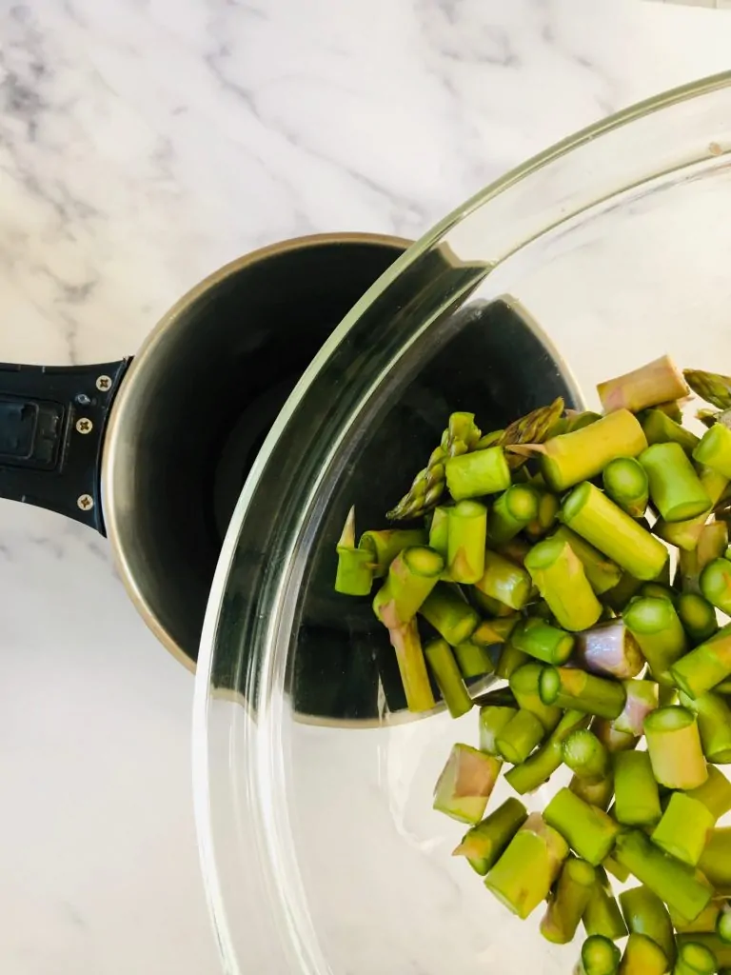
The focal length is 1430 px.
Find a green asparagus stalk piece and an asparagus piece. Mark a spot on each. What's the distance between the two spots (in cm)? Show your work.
Green asparagus stalk piece: pixel (613, 531), depth ≈ 36.7 cm
Asparagus piece: pixel (435, 469), depth ≈ 39.1 cm
Offset across the image ≈ 4.8 cm
Depth offset = 39.1 - 36.7 = 2.4 cm
Total distance = √(offset across the image² + depth offset²) = √(4.8² + 2.4²) = 5.4 cm
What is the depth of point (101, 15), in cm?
46.8
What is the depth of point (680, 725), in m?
0.362
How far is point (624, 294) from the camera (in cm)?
43.2
